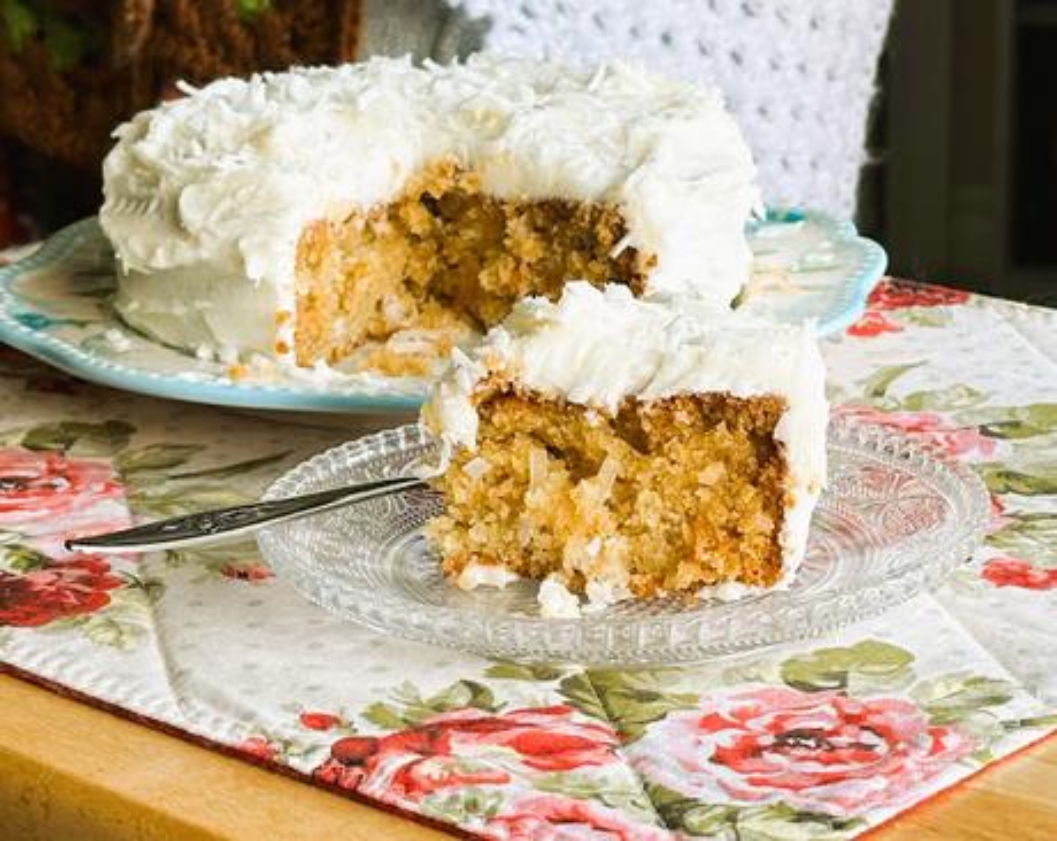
**Report the depth value at the silver fork. I need it in cm. Format: JSON**
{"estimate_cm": 96.8}

**Give me the longest visible dimension of the clear glass plate. I need it in cm. Format: JSON**
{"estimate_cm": 18.2}

